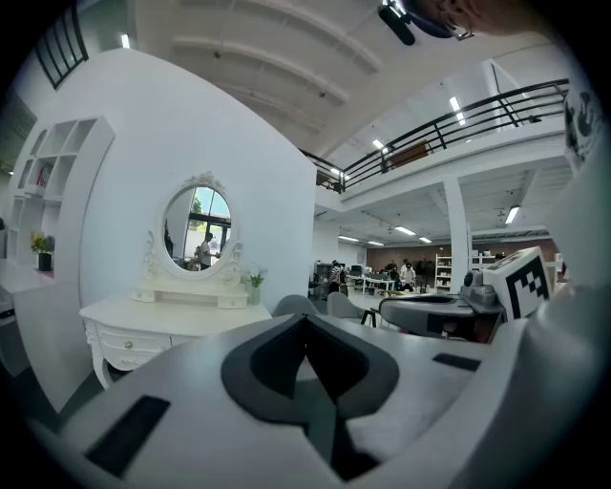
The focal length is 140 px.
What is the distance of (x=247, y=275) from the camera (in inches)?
33.71

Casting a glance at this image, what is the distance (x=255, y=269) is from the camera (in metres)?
0.860

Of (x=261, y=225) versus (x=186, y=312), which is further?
(x=261, y=225)

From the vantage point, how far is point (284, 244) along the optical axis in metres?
1.028

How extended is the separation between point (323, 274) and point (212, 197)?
10.715 ft

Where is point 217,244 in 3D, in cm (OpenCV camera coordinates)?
(-53.6, -0.1, 79.5)

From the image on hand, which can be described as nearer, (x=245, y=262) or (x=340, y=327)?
(x=340, y=327)

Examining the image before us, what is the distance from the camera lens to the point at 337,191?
3232mm

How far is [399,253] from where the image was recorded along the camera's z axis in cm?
468.1

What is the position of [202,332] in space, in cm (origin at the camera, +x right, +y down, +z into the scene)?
(-39.7, 34.3, 43.6)

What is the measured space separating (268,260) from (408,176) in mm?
2526

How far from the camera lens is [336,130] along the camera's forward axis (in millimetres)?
3212

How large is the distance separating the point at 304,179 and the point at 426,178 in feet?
6.660

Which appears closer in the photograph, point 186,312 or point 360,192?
point 186,312

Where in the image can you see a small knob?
(127, 344)

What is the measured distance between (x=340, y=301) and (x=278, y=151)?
137.5cm

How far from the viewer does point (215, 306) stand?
70.2 centimetres

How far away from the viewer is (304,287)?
1.126m
